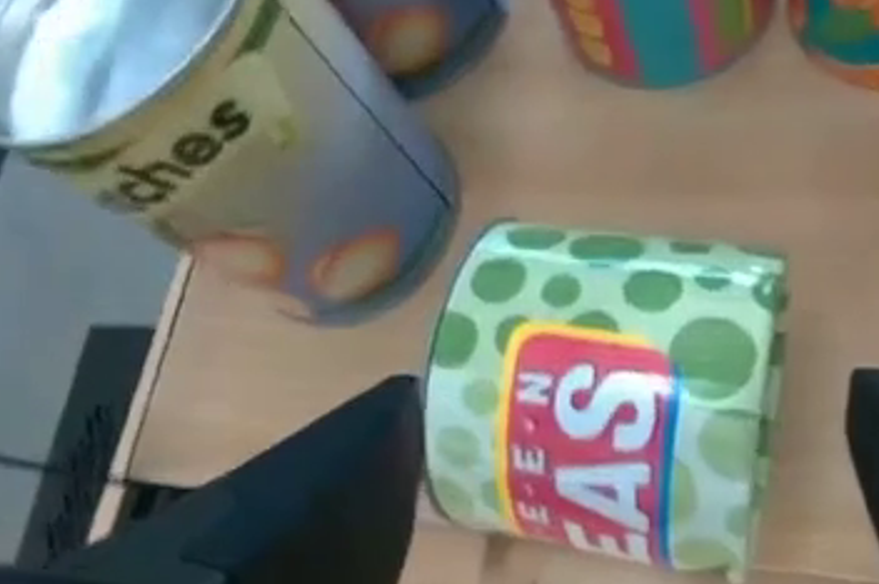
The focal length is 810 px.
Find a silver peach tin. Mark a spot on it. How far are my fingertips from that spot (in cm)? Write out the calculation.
Where the fingertips would meet: at (632, 409), depth ≈ 11.0 cm
Silver peach tin: at (186, 86), depth ≈ 13.7 cm
Forward = object depth - fingertip depth = 13.7 - 11.0 = 2.7 cm
Right of the fingertips ≈ -7.3 cm
Down from the fingertips ≈ -5.0 cm
Total distance = √(forward² + right² + down²) = √(2.7² + (-7.3)² + (-5.0)²) = 9.3 cm
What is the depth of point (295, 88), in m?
0.155
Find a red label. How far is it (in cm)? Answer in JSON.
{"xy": [608, 403], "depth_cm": 13.8}
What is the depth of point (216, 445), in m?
0.220
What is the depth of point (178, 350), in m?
0.234
